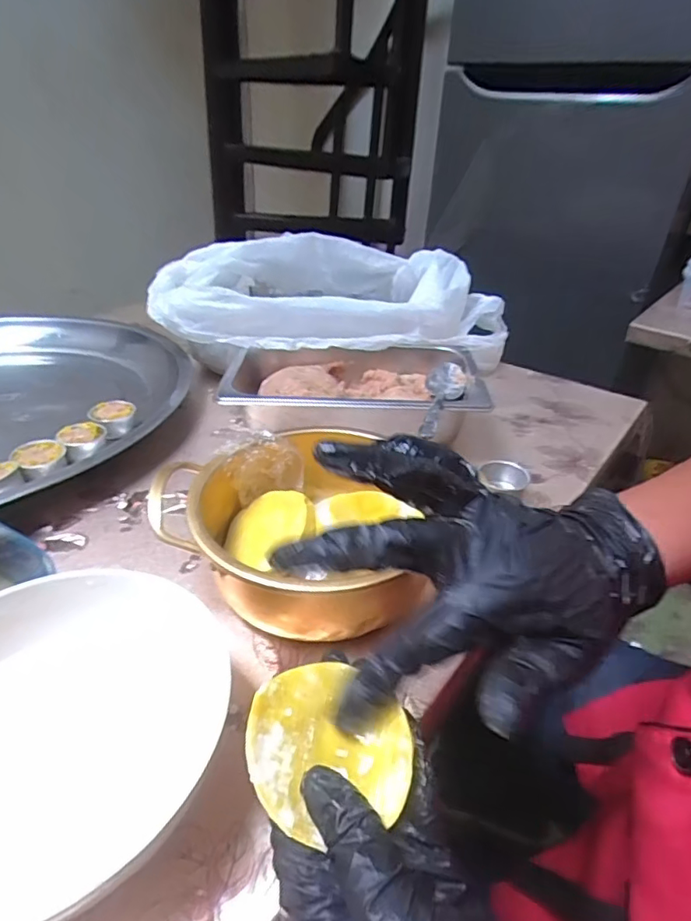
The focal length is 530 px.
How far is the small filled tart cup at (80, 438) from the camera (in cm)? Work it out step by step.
Opposite edges: (66, 454), (104, 429)
Physical size ≈ 4.3 cm
Apparent size = √((104 − 66)² + (454 − 429)²) = 45 px
Depth = focal length × physical size / apparent size = 530 × 4.3 / 45 = 50.6 cm
